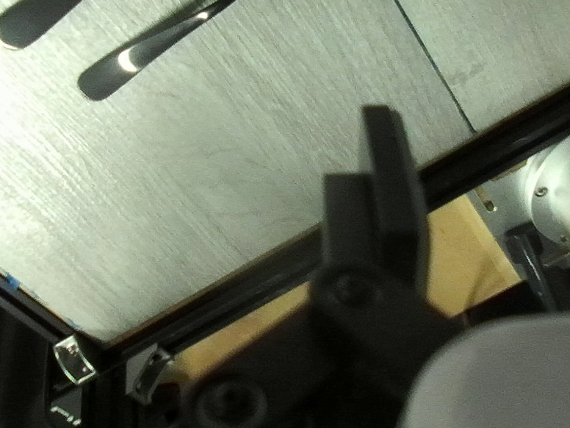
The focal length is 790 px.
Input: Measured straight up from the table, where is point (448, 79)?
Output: It's 0 millimeters up.
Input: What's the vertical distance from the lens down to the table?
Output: The camera is at 395 millimeters.
